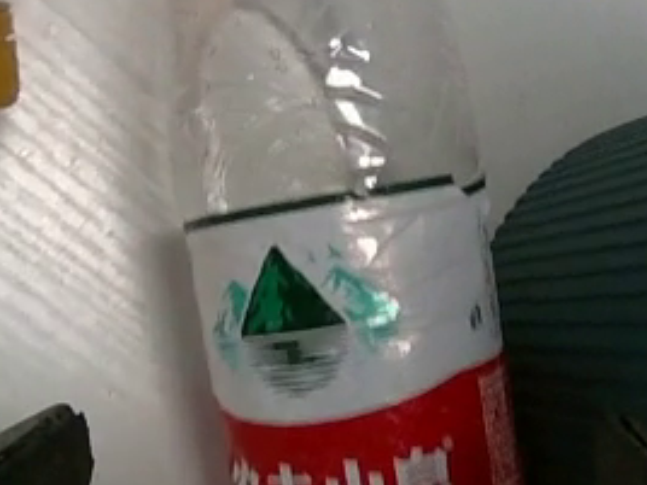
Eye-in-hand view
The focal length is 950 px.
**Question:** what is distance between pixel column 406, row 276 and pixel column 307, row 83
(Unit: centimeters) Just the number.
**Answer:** 3.9

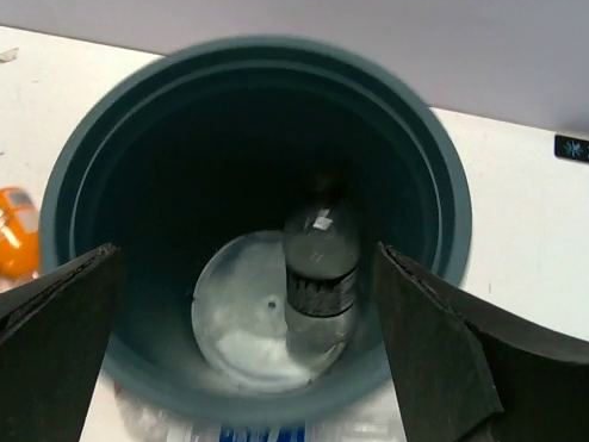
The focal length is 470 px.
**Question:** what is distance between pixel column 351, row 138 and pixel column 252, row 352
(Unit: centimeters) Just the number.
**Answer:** 23.4

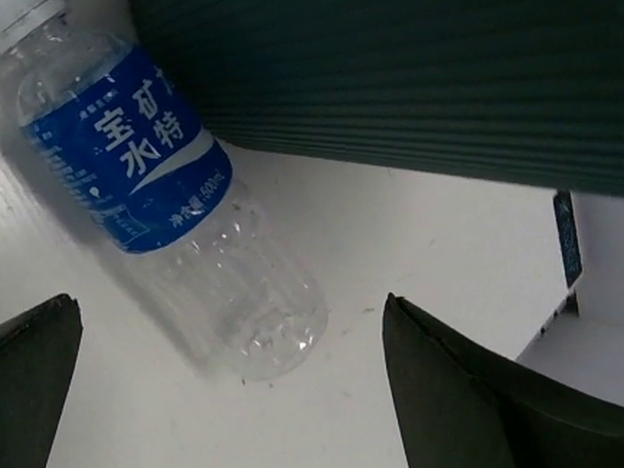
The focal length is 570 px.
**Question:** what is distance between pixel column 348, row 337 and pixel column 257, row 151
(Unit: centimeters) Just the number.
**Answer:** 14.6

